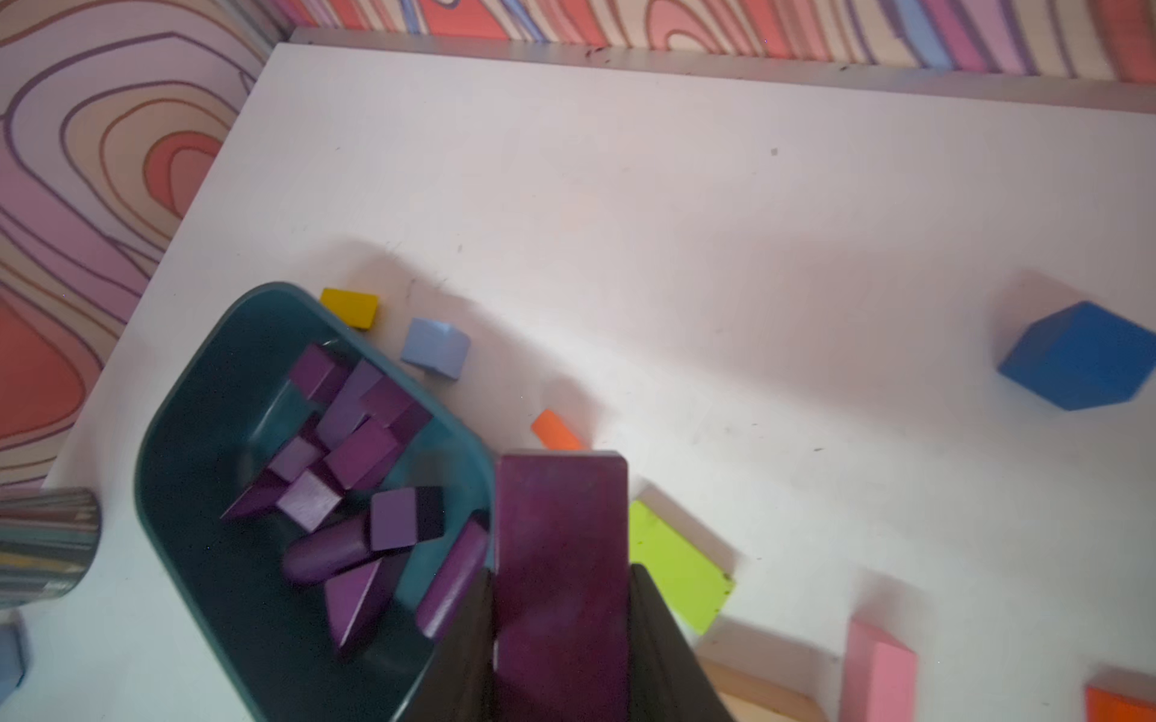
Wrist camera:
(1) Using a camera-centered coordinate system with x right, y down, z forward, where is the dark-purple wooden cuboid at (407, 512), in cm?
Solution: (-8.8, 8.3, 23.8)
